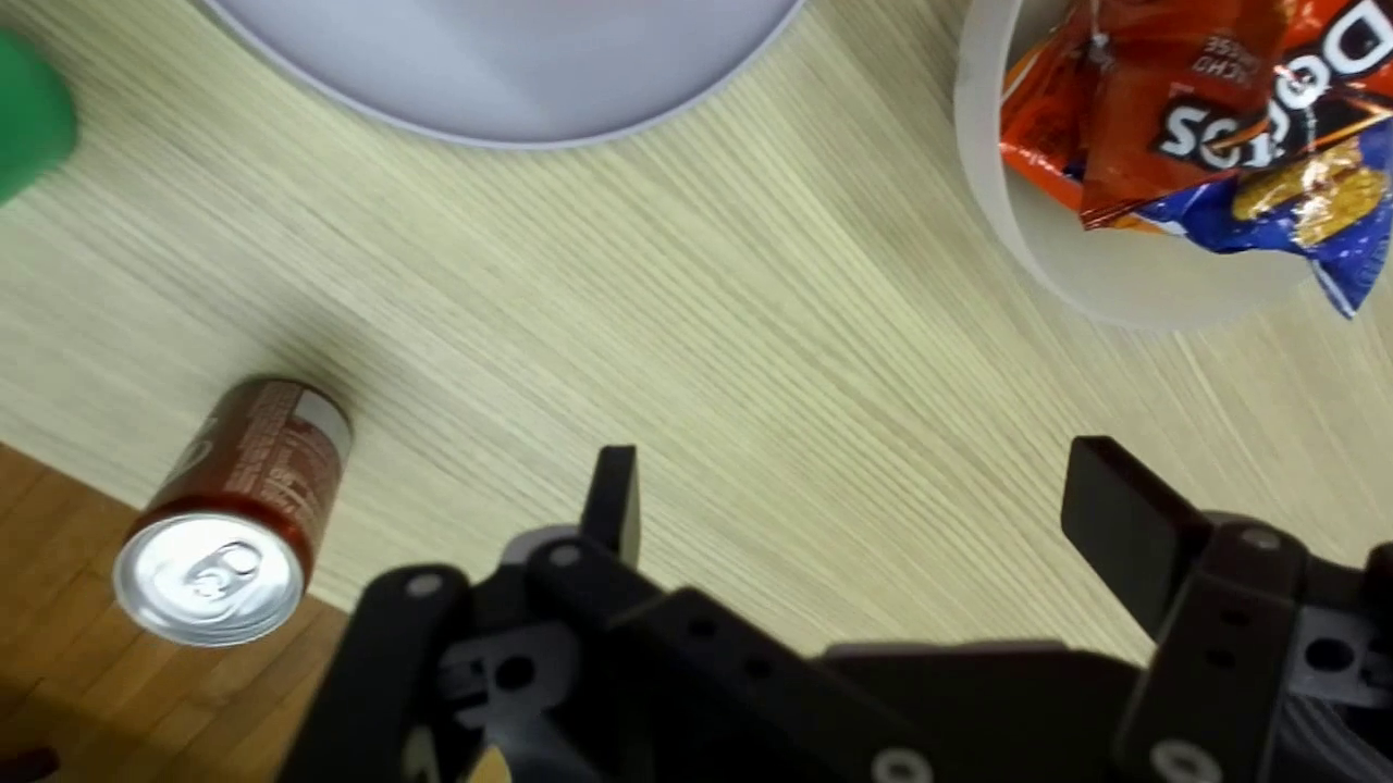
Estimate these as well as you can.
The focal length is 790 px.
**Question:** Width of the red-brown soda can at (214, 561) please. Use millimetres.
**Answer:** 58 millimetres.

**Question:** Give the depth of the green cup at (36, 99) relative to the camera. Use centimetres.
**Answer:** 25.7 centimetres.

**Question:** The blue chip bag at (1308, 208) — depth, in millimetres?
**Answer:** 292 millimetres.

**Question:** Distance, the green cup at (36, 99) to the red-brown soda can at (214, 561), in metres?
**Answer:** 0.160 metres.

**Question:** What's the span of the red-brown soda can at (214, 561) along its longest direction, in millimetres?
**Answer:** 110 millimetres.

